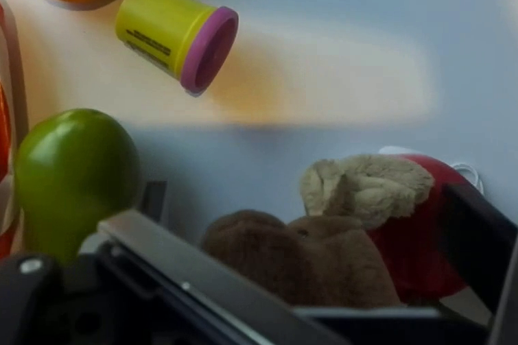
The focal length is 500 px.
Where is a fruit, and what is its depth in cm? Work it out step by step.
Pixel: (77, 161)
Edges: (25, 219), (124, 129)
Span in the image = √((124 − 25)² + (219 − 129)²) = 134 px
True span ≈ 7.3 cm
Distance = focal length × true span ÷ span in the image = 500 × 7.3 ÷ 134 = 27.2 cm
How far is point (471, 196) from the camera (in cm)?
14.7
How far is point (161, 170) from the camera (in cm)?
30.5
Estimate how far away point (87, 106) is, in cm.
30.9
